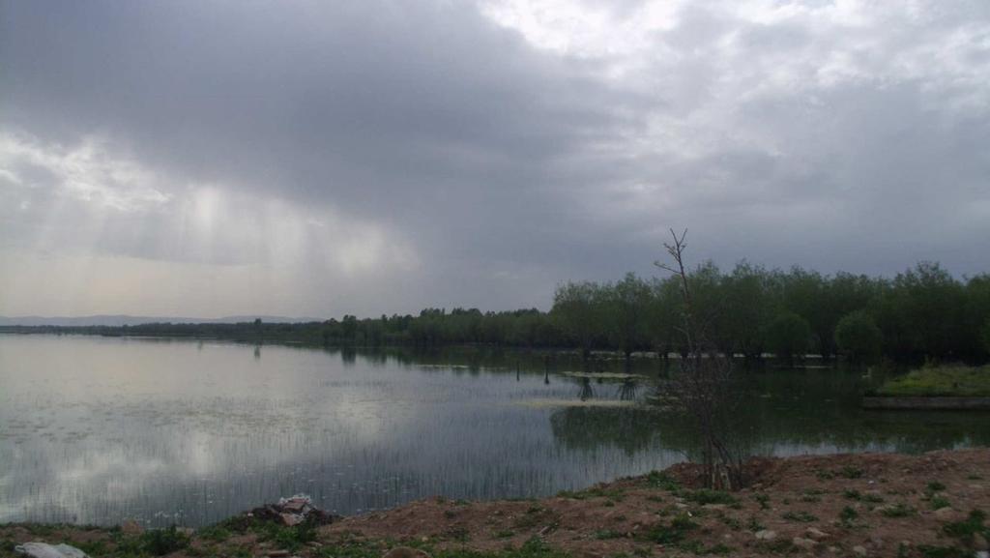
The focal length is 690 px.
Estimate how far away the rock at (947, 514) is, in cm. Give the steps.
Edge pixels: (932, 513), (959, 513)
Actual span ~ 33.6 cm
Span in the image = 959 - 932 = 27 px
Depth = focal length * actual span / span in the image = 690 * 33.6 / 27 = 858.7 cm
